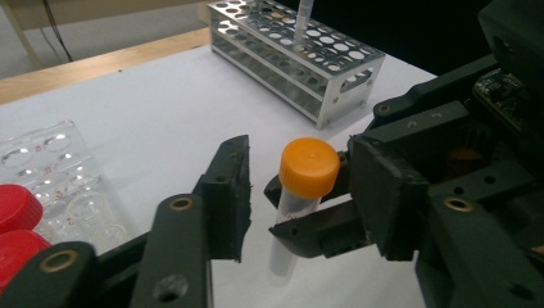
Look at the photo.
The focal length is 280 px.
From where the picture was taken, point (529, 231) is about 8.3 cm away.
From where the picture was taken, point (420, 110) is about 13.0 cm away.
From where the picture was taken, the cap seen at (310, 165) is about 9.8 cm away.
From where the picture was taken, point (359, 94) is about 35.3 cm away.
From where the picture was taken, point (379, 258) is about 23.2 cm away.
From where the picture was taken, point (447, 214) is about 6.1 cm away.
